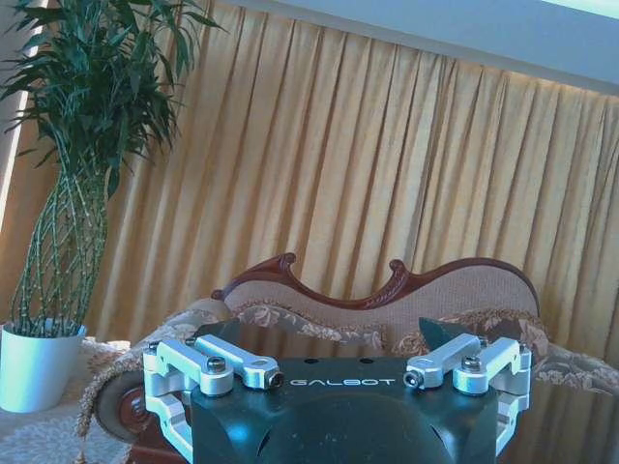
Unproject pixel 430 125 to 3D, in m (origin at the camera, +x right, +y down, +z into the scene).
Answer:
(0.777, -0.724, 2.464)

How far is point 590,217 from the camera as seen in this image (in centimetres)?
258.3

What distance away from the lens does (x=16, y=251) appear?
2.36 m

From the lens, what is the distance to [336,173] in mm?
2465

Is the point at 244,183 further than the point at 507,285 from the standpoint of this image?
Yes

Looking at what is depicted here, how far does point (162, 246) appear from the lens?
7.874ft

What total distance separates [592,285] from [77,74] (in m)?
3.26

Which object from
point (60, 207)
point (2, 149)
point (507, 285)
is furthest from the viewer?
point (2, 149)

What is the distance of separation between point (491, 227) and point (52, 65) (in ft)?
8.47

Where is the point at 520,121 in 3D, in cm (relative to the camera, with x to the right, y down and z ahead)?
(142.1, -78.3, 256.3)

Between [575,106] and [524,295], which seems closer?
[524,295]

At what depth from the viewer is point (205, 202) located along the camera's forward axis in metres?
2.44

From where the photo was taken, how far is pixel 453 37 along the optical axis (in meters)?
2.17

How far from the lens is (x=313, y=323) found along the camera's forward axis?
1734 mm

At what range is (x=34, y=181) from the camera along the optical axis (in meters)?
2.36

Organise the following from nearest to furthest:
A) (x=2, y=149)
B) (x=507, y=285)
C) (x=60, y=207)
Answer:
1. (x=60, y=207)
2. (x=507, y=285)
3. (x=2, y=149)

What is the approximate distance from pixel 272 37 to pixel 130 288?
1849 mm

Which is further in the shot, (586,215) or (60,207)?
(586,215)

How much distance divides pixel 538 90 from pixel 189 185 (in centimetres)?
241.8

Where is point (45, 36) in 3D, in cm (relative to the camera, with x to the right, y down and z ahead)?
(-113.6, -86.0, 162.2)

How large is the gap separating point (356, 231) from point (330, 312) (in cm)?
75.9

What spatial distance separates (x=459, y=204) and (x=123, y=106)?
2068mm

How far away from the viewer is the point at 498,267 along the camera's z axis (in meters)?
1.99
